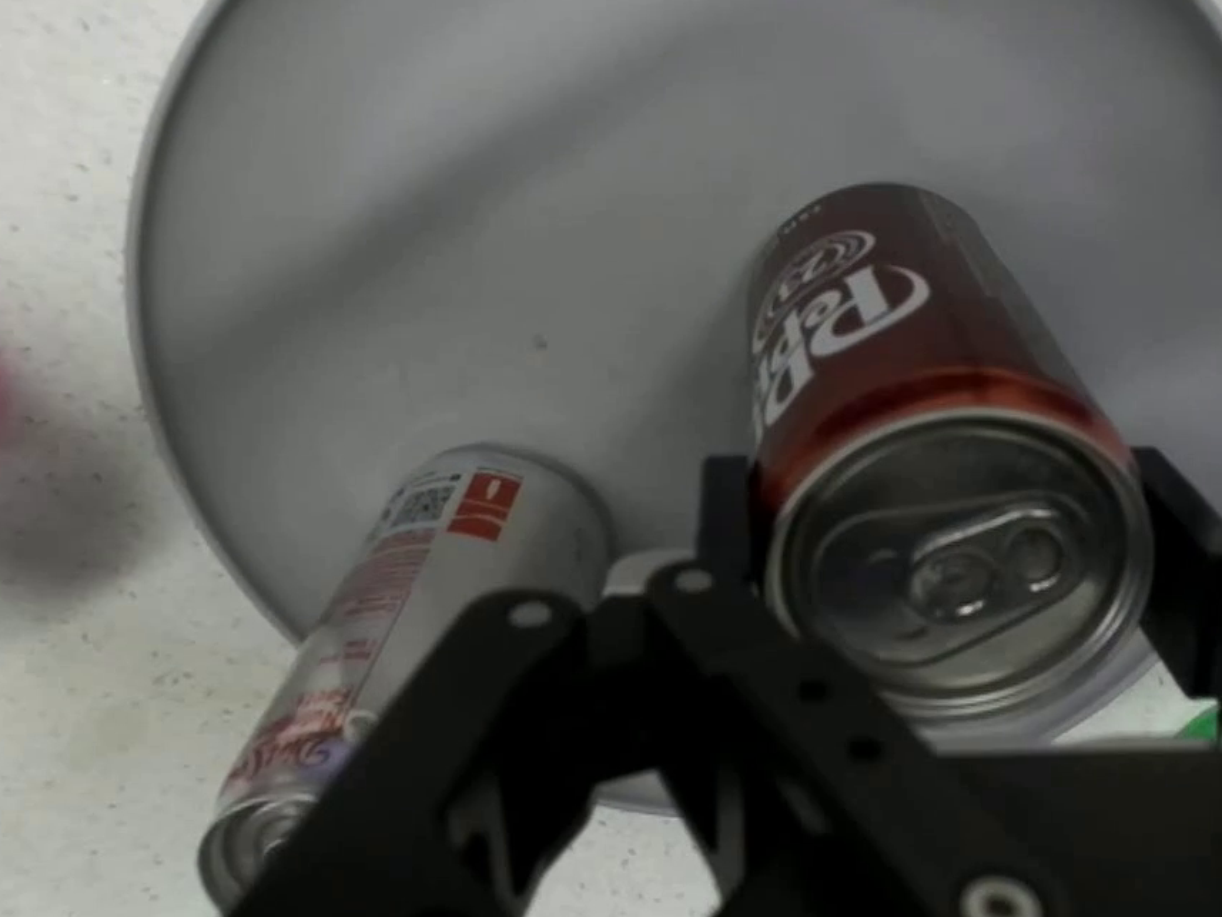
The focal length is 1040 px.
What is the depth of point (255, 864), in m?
0.18
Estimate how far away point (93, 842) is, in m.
0.35
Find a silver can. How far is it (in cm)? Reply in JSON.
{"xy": [388, 623], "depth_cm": 20.2}
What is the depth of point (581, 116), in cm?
22.1
